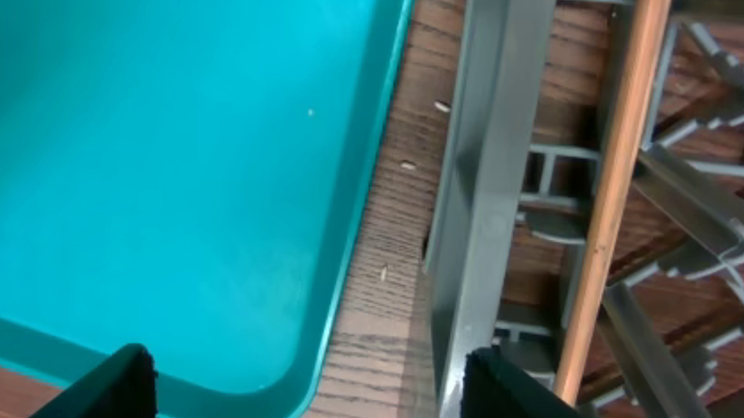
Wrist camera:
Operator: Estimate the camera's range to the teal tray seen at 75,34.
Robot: 246 millimeters
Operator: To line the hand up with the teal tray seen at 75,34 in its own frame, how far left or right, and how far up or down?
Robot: left: 100 millimeters and up: 20 millimeters
